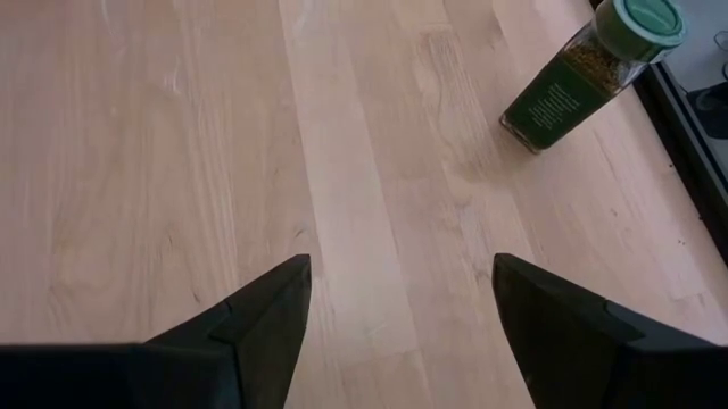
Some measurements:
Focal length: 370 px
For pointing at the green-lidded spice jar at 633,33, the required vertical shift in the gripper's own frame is up.
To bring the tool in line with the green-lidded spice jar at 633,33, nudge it right.
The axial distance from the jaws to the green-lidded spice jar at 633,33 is 10.6 cm.
